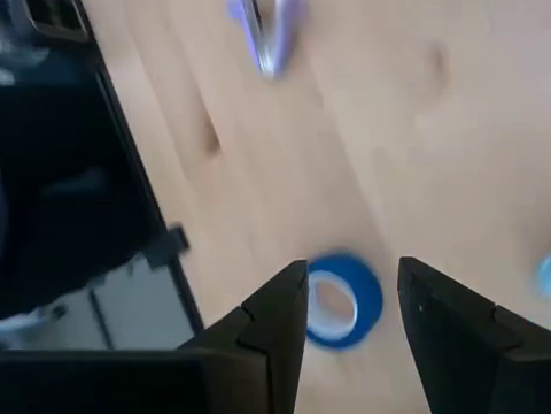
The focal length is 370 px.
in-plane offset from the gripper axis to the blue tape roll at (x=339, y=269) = 0.2 inches right / 2.5 inches down
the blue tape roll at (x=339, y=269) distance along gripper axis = 4.5 inches
